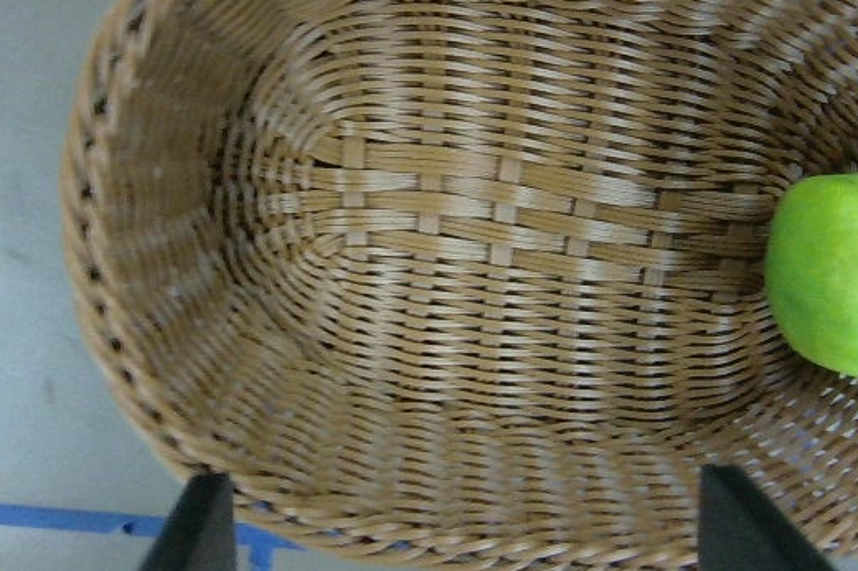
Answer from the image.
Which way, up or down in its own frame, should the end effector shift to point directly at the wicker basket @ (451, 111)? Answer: up
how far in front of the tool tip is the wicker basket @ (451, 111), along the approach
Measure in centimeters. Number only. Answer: 14.9
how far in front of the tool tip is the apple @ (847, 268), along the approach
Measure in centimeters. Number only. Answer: 9.8
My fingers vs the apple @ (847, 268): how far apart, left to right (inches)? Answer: 5.3 right
